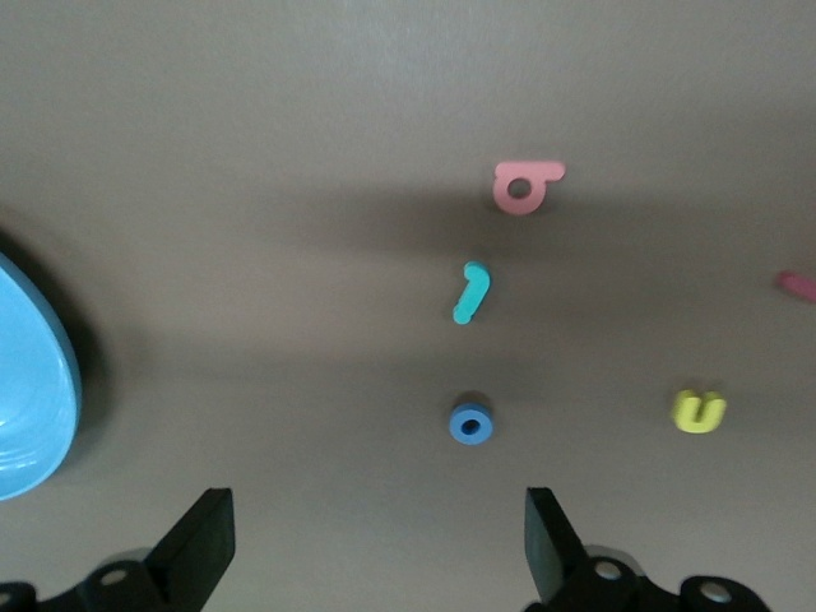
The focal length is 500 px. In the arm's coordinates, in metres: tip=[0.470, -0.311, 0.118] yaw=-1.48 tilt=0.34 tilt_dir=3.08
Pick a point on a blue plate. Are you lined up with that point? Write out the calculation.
Blue plate: pixel (41, 388)
Going straight down, the gripper lands at: (404, 332)
Gap right in the image ≈ -0.216 m
Gap up in the image ≈ -0.035 m
Image right, in the arm's axes = (cos(yaw), sin(yaw)) = (cos(-1.48), sin(-1.48)) = (0.091, -0.996)
Image up, in the arm's axes = (-sin(yaw), cos(yaw)) = (0.996, 0.091)
Move = gap right × image right + gap up × image up = -0.216 × (0.091, -0.996) + (-0.035) × (0.996, 0.091) = (-0.055, 0.212) m
New position = tip + move = (0.470, -0.311) + (-0.055, 0.212) = (0.415, -0.099) m
Distance to move = √((-0.055)² + 0.212²) = 0.219 m
Lined up (within 0.02 m)? 0.219 ≥ 0.02, so no
